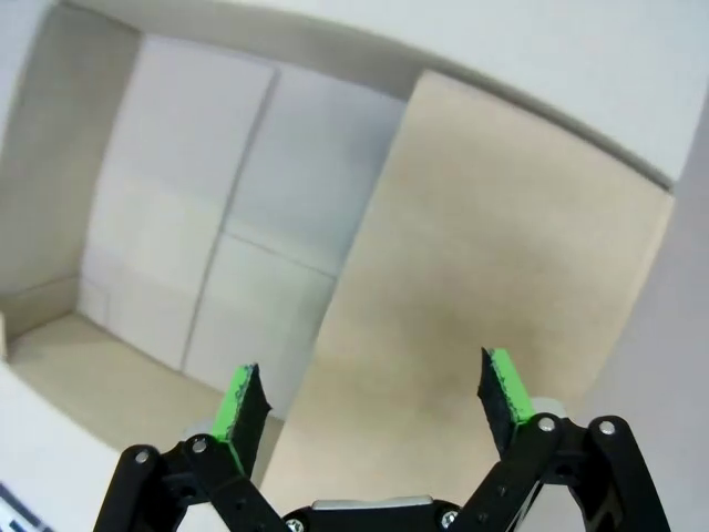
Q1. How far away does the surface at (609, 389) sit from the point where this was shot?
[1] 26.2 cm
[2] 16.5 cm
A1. [1] 26.2 cm

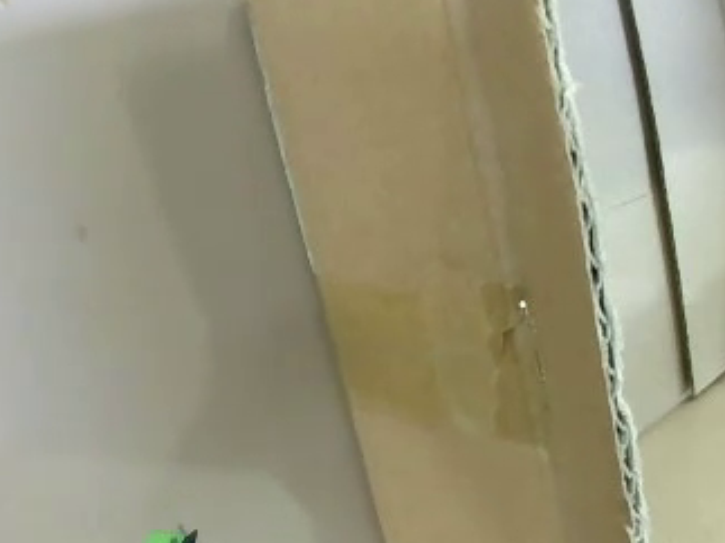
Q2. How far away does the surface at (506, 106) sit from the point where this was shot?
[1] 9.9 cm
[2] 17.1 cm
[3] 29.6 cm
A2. [2] 17.1 cm

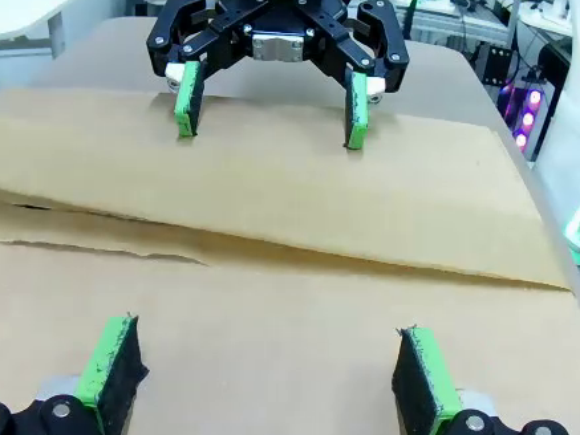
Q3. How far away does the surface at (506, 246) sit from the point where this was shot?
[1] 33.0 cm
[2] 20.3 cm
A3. [2] 20.3 cm

